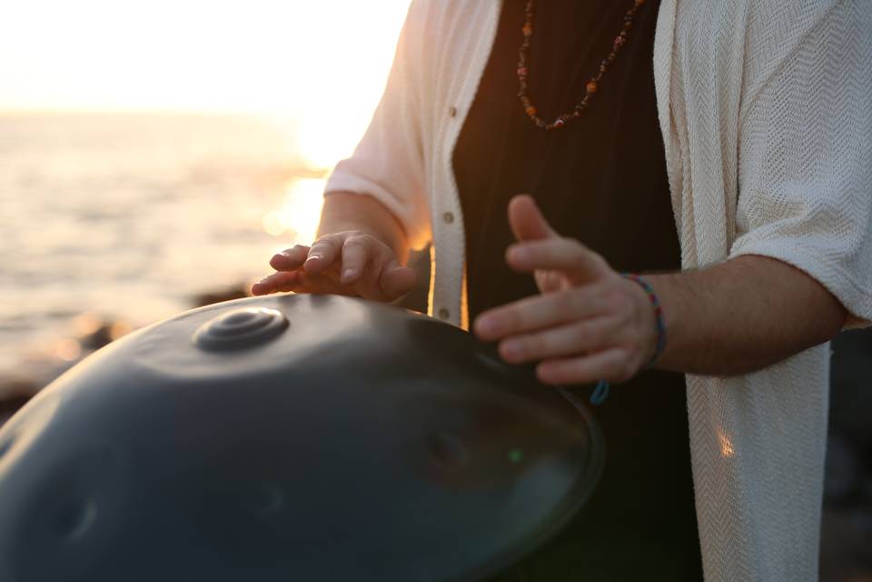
- What's the depth of the surface at (760, 25) in this frame, in centimeters? Reply in plain English.
- Roughly 99.1 centimeters from the viewpoint.
- Estimate the true distance between the blue beaded bracelet near (660, 336) and the surface at (760, 25). Use centimeters. Reply in plain English.
- Just about 31.2 centimeters.
- How far does the surface at (549, 76) sit from the surface at (777, 76), in centimeters? Reply in plain English.
- Somewhere around 27.1 centimeters.
- Is the distance from the camera to the surface at (630, 486) greater than the distance to the blue beaded bracelet near (660, 336)? (Y/N)
- Y
